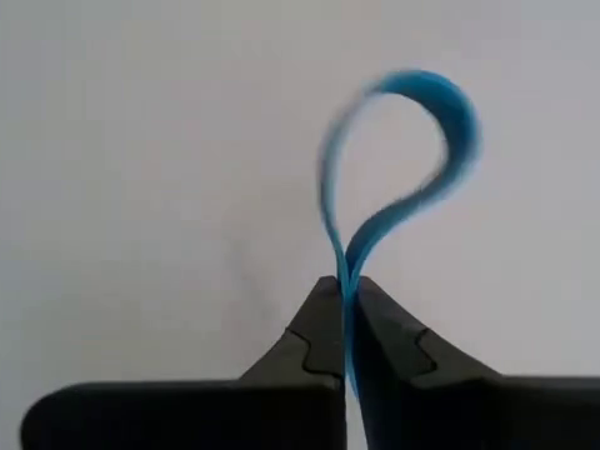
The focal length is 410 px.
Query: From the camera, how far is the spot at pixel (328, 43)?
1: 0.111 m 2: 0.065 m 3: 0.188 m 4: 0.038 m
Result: 3
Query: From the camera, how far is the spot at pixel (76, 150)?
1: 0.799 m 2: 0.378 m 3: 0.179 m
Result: 3
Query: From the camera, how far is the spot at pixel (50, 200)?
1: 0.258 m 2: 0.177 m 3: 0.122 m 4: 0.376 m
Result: 2
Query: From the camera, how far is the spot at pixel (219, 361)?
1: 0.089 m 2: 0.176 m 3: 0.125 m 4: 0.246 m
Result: 2
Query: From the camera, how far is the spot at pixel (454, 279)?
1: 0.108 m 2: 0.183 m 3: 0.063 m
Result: 2
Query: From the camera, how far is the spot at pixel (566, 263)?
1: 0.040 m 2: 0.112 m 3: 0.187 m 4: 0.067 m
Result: 3
